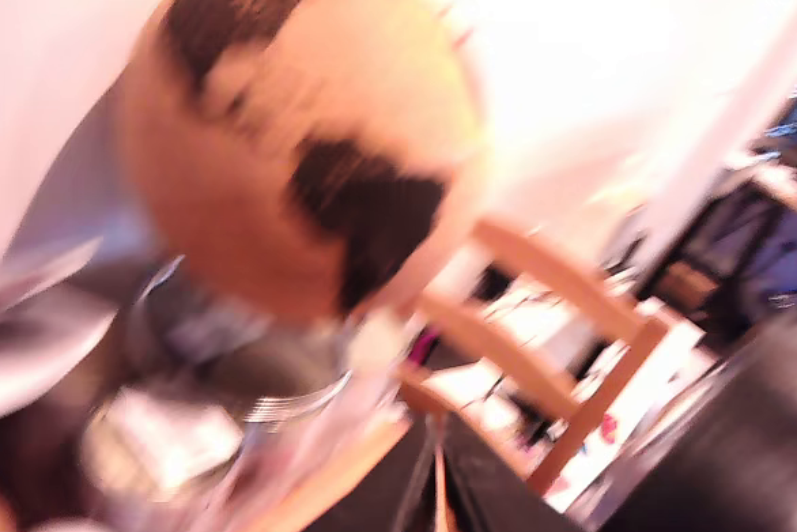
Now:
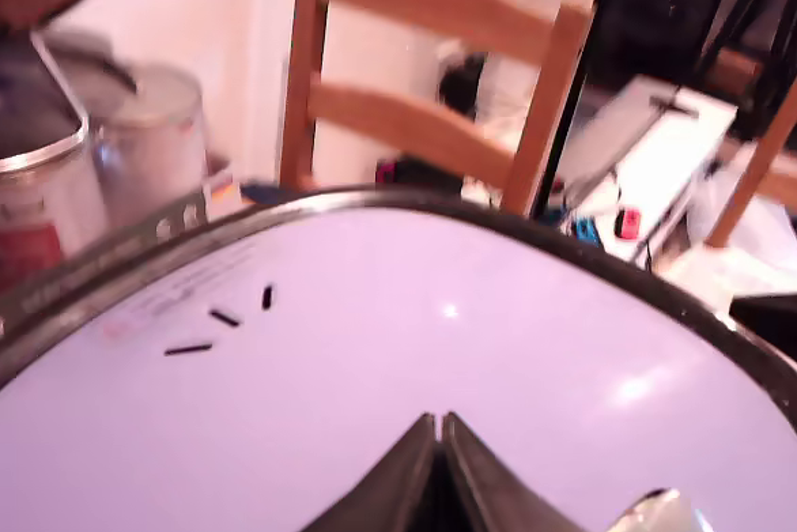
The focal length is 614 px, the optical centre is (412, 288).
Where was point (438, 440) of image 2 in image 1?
on the gripper
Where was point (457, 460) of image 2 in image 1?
on the gripper
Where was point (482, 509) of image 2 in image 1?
on the gripper
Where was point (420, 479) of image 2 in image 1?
on the gripper
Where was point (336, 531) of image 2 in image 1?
on the gripper
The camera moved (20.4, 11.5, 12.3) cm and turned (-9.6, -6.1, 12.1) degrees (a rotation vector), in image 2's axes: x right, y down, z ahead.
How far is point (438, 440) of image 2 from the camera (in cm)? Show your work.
Match in image 1: it moves with the camera, so can't triangulate
Estimated depth ≈ 11.8 cm
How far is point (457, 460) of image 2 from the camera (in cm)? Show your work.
Match in image 1: it moves with the camera, so can't triangulate
Estimated depth ≈ 10.7 cm
